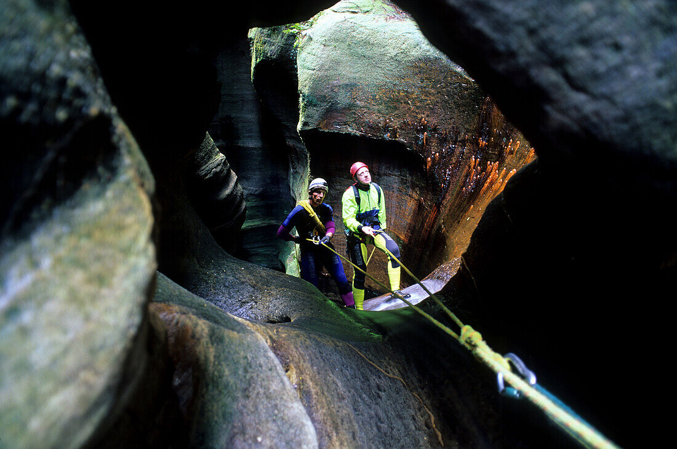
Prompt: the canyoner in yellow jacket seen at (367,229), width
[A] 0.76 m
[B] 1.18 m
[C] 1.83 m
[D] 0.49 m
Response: [D] 0.49 m

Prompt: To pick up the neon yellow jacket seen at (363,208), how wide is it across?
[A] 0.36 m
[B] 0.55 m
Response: [B] 0.55 m

